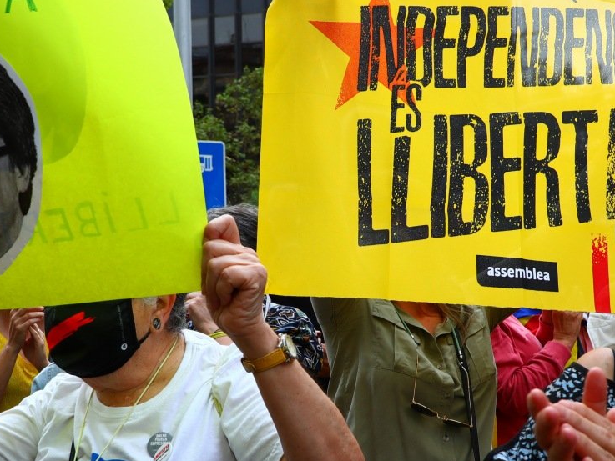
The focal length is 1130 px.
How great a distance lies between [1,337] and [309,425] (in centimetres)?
257

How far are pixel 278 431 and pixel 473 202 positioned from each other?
3.69 feet

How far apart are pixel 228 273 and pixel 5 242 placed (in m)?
0.38

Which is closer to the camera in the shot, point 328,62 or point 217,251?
point 217,251

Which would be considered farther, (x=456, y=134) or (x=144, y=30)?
(x=456, y=134)

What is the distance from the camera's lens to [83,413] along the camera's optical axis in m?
2.44

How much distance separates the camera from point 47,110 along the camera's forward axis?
1.93m

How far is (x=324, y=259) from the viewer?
9.09ft

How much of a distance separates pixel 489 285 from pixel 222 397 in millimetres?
907

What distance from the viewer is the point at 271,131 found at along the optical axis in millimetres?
2855

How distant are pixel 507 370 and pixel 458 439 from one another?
3.86 feet

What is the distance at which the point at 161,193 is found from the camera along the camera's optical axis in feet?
6.32

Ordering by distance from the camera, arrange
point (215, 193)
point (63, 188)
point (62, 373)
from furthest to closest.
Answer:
point (215, 193) → point (62, 373) → point (63, 188)

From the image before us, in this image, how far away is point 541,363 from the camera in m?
4.19

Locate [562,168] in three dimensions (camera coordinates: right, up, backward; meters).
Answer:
(0.68, 0.16, -3.08)

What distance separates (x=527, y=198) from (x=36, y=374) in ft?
7.04

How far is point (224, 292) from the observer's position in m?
1.92

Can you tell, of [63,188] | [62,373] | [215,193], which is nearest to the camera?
[63,188]

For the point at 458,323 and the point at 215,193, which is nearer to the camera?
the point at 458,323

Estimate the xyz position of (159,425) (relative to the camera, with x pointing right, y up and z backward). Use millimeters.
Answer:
(-306, -405, -2320)

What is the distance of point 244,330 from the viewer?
6.40 ft

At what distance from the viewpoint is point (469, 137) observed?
3.05 m

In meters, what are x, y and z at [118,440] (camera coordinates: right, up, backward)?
(-0.39, -0.44, -2.32)
